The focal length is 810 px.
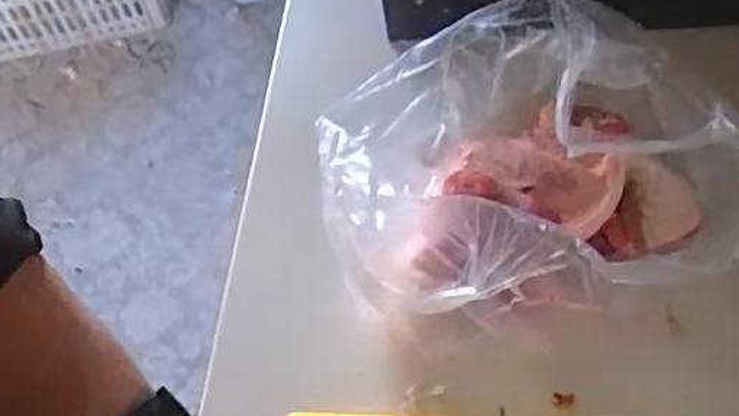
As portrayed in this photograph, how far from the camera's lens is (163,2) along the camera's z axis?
1.83 meters

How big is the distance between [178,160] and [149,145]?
0.216 feet

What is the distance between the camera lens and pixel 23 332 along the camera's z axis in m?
0.34

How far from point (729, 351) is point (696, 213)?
8.8 cm

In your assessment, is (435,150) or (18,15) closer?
(435,150)

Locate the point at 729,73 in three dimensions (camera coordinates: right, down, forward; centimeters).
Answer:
(28.7, -10.8, 64.2)

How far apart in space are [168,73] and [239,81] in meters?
0.20

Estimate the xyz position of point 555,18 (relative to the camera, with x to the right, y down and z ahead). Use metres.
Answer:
(0.116, -0.118, 0.499)

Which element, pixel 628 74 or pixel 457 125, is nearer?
pixel 628 74

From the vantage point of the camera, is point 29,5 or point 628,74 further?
point 29,5

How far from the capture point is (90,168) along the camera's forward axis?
1.70 meters

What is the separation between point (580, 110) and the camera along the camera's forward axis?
0.54 meters

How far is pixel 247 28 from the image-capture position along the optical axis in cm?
190.9

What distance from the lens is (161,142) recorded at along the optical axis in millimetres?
1758

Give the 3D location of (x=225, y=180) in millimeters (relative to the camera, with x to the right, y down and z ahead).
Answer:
(-283, -54, 1586)

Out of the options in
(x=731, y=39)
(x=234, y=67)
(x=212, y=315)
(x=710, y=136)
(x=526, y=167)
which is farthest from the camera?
(x=234, y=67)

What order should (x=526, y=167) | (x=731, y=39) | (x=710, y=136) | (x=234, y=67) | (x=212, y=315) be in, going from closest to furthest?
1. (x=710, y=136)
2. (x=526, y=167)
3. (x=731, y=39)
4. (x=212, y=315)
5. (x=234, y=67)

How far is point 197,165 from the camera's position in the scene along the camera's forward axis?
1.64 m

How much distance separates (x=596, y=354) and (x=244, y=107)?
1241 millimetres

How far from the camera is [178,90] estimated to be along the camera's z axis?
1.74 meters

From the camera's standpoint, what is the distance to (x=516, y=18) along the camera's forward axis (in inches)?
20.14

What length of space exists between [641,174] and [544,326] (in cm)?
11.1

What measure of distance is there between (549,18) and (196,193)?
3.827 ft
